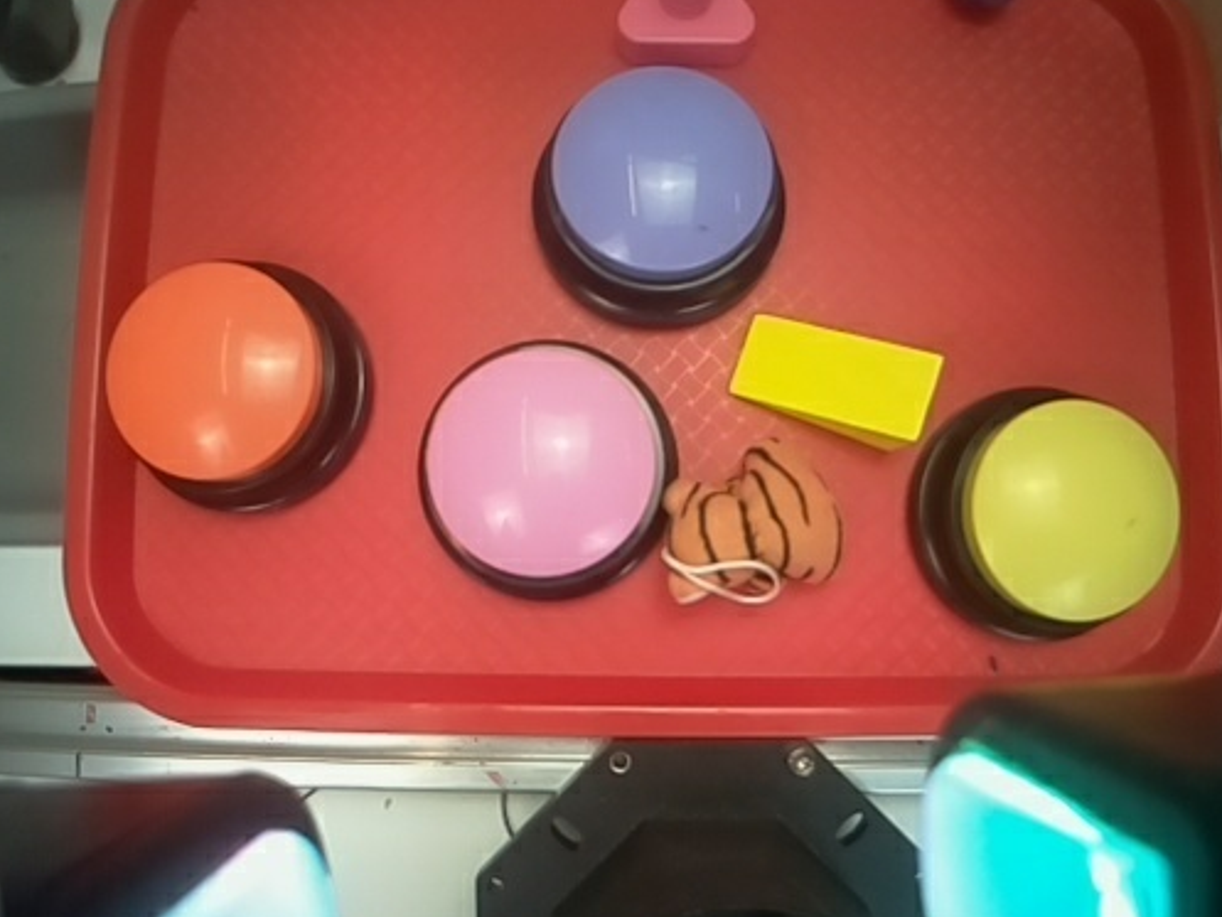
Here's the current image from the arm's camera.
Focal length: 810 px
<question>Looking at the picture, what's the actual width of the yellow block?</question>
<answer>33 mm</answer>
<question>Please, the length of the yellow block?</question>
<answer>67 mm</answer>
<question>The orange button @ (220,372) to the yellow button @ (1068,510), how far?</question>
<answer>284 mm</answer>
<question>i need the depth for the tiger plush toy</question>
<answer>259 mm</answer>
